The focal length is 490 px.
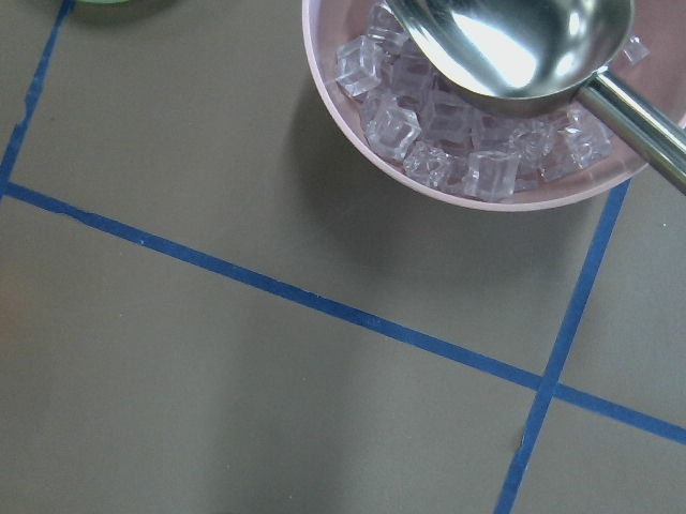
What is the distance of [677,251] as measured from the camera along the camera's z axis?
0.32 metres

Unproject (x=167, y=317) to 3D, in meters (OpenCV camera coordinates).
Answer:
(-0.122, 0.043, 0.343)

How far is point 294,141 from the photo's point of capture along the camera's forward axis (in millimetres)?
340

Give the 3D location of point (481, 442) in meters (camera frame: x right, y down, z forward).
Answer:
(0.092, 0.124, 0.327)

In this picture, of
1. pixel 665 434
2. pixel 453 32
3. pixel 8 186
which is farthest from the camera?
pixel 8 186

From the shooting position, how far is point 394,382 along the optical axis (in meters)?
0.33

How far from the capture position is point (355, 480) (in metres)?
0.33

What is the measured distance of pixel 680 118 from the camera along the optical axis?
235 millimetres

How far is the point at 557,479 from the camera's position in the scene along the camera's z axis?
1.061 ft

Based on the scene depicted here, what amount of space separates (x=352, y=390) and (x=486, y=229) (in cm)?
14.1

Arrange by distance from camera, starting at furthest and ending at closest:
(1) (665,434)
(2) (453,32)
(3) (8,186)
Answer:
(3) (8,186)
(1) (665,434)
(2) (453,32)

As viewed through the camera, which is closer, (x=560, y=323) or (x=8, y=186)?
(x=560, y=323)

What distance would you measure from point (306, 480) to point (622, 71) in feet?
1.05

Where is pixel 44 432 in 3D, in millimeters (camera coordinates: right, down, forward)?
(-210, 125, 346)

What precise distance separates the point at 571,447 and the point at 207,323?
256 millimetres

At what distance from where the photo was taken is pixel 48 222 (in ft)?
1.15

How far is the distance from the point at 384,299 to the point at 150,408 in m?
0.18

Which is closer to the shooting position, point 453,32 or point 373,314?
point 453,32

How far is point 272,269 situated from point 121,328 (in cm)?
11.4

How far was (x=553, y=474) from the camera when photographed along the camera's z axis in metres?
0.32

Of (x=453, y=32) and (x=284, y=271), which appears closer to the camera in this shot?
(x=453, y=32)

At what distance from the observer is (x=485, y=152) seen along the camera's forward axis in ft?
0.92

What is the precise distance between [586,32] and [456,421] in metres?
0.24
